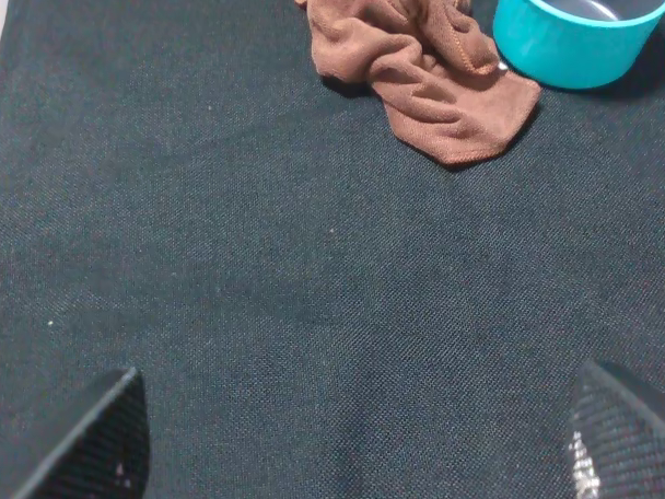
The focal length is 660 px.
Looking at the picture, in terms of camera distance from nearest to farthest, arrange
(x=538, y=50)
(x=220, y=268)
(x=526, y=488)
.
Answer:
(x=526, y=488)
(x=220, y=268)
(x=538, y=50)

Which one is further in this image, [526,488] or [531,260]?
[531,260]

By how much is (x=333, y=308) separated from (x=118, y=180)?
16.2 centimetres

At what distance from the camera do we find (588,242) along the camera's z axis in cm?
40.1

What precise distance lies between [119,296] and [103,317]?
0.015 meters

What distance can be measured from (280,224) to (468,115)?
144 millimetres

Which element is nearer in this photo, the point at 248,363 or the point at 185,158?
the point at 248,363

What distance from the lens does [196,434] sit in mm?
340

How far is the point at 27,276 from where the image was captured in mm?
385

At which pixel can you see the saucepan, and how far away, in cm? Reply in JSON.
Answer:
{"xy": [580, 32], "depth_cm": 42.1}

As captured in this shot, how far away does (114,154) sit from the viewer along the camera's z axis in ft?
1.416

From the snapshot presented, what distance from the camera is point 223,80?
18.37 inches

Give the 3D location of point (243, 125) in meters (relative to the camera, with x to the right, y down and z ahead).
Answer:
(-0.060, -0.083, 0.446)

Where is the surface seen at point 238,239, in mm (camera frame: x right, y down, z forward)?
(-57, -6, 401)

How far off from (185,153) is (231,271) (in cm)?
9.5

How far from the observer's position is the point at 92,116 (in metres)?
0.448

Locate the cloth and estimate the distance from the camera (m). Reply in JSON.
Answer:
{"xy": [422, 59], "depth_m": 0.452}

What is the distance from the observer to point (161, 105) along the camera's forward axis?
0.454 m

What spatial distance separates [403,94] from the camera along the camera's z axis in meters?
0.439
